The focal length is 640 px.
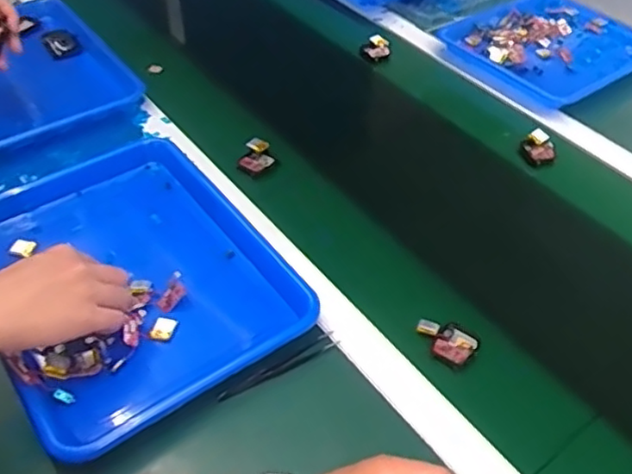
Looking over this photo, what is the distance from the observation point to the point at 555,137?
78.5 centimetres

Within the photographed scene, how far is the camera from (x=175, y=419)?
52.2cm

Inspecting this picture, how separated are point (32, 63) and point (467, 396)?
2.403 feet

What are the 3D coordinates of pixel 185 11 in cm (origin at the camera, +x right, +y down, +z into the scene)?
(-29.7, -51.6, 149.5)

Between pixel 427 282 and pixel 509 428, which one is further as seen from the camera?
pixel 427 282

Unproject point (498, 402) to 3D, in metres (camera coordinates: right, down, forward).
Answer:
(0.158, 0.144, 0.546)

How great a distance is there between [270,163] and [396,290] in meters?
0.237

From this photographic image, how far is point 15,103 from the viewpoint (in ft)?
2.715

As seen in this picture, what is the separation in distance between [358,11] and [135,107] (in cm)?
41.4

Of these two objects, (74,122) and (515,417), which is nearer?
(515,417)

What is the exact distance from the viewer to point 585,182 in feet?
2.492

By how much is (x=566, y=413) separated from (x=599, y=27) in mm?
709

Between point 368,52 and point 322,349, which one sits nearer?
point 322,349

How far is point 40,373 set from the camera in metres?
0.541

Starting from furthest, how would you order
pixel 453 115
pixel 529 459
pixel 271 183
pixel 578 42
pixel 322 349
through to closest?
pixel 578 42 > pixel 453 115 > pixel 271 183 > pixel 322 349 > pixel 529 459

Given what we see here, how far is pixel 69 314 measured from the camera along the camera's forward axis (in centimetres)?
49.5

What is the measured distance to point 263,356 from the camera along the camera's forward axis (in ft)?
1.804

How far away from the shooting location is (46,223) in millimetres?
695

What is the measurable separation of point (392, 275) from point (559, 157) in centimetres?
29.1

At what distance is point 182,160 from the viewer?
740 mm

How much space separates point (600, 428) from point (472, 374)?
0.114m

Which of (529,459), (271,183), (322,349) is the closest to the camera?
(529,459)

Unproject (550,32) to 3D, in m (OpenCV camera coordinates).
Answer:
(0.362, -0.316, 0.972)
